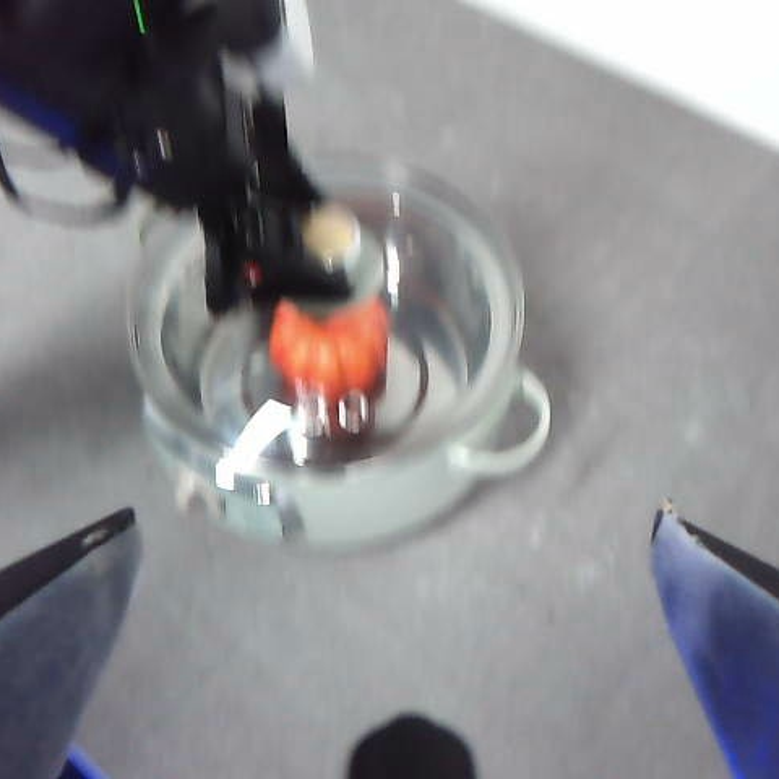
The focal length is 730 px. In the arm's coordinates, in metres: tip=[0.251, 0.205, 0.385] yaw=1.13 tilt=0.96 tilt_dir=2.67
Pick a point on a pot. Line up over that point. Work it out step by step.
Pot: pixel (356, 505)
Where the gripper would land: (358, 768)
Error right in the image ≈ -0.009 m
Error up in the image ≈ 0.123 m
Image right, in the arm's axes = (cos(yaw), sin(yaw)) = (cos(1.13), sin(1.13)) = (0.427, 0.904)
Image up, in the arm's axes = (-sin(yaw), cos(yaw)) = (-0.904, 0.427)
Move = error right × image right + error up × image up = -0.009 × (0.427, 0.904) + 0.123 × (-0.904, 0.427) = (-0.115, 0.044) m
Goal = tip + move = (0.251, 0.205) + (-0.115, 0.044) = (0.136, 0.249) m
Distance to move = √((-0.115)² + 0.044²) = 0.123 m
Lined up before moving (within 0.02 m)? 0.123 ≥ 0.02, so no
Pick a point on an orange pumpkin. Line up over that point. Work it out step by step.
Orange pumpkin: pixel (330, 341)
Where the gripper would land: (358, 768)
Error right in the image ≈ -0.031 m
Error up in the image ≈ 0.224 m
Image right, in the arm's axes = (cos(yaw), sin(yaw)) = (cos(1.13), sin(1.13)) = (0.427, 0.904)
Image up, in the arm's axes = (-sin(yaw), cos(yaw)) = (-0.904, 0.427)
Move = error right × image right + error up × image up = -0.031 × (0.427, 0.904) + 0.224 × (-0.904, 0.427) = (-0.216, 0.068) m
Goal = tip + move = (0.251, 0.205) + (-0.216, 0.068) = (0.035, 0.273) m
Distance to move = √((-0.216)² + 0.068²) = 0.226 m
Lined up before moving (within 0.02 m)? 0.226 ≥ 0.02, so no
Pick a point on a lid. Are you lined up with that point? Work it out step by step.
Lid: pixel (468, 276)
Where the gripper would land: (358, 768)
Error right in the image ≈ 0.058 m
Error up in the image ≈ 0.280 m
Image right, in the arm's axes = (cos(yaw), sin(yaw)) = (cos(1.13), sin(1.13)) = (0.427, 0.904)
Image up, in the arm's axes = (-sin(yaw), cos(yaw)) = (-0.904, 0.427)
Move = error right × image right + error up × image up = 0.058 × (0.427, 0.904) + 0.280 × (-0.904, 0.427) = (-0.228, 0.172) m
Goal = tip + move = (0.251, 0.205) + (-0.228, 0.172) = (0.023, 0.377) m
Distance to move = √((-0.228)² + 0.172²) = 0.286 m
Lined up (within 0.02 m)? 0.286 ≥ 0.02, so no
